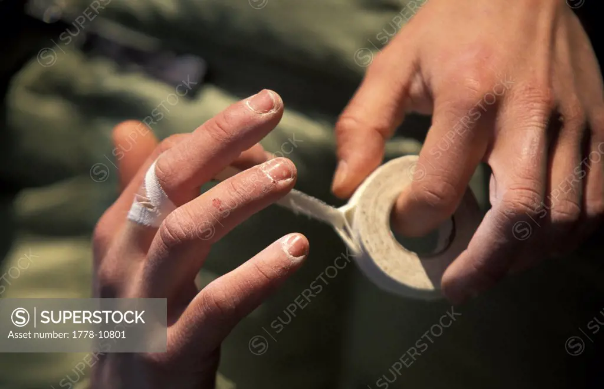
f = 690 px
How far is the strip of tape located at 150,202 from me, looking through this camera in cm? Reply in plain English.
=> By my estimate, the strip of tape located at 150,202 is 30.7 cm from the camera.
